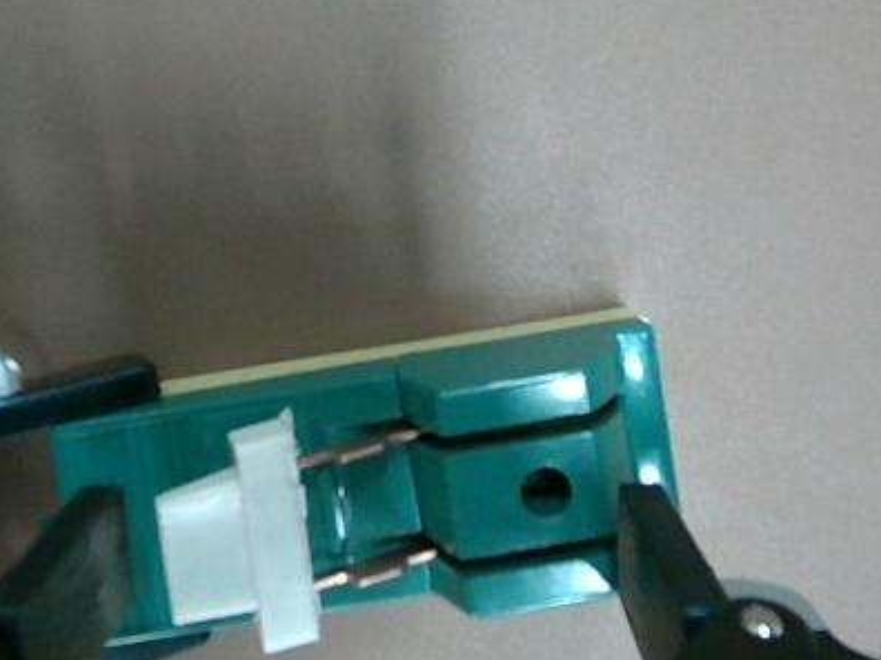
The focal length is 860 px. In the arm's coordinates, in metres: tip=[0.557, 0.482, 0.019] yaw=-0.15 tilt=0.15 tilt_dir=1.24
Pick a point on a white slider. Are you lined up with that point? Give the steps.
White slider: pixel (243, 534)
Where the gripper would land: (369, 518)
Offset right in the image ≈ -0.021 m
Offset up in the image ≈ 0.003 m
Image right, in the arm's axes = (cos(yaw), sin(yaw)) = (cos(-0.15), sin(-0.15)) = (0.989, -0.149)
Image up, in the arm's axes = (-sin(yaw), cos(yaw)) = (0.149, 0.989)
Move = offset right × image right + offset up × image up = -0.021 × (0.989, -0.149) + 0.003 × (0.149, 0.989) = (-0.020, 0.006) m
Goal = tip + move = (0.557, 0.482) + (-0.020, 0.006) = (0.537, 0.488) m
Length of the move = √((-0.020)² + 0.006²) = 0.021 m
Lined up (within 0.02 m)? 0.021 ≥ 0.02, so no
